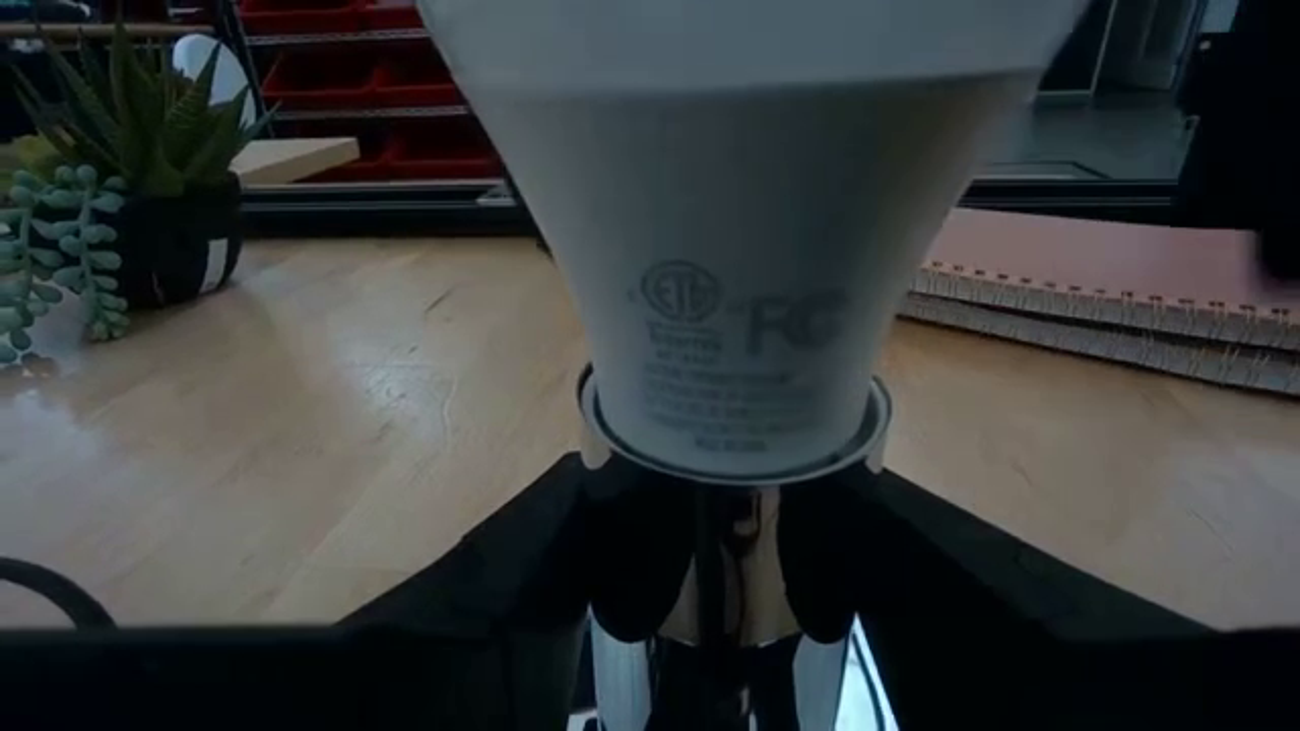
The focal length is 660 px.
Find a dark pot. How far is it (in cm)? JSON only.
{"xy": [177, 244], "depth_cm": 31.7}
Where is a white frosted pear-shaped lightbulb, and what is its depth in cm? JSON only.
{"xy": [738, 135], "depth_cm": 5.1}
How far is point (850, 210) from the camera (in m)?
0.06
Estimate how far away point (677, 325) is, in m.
0.07
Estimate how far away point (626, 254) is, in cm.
6.2
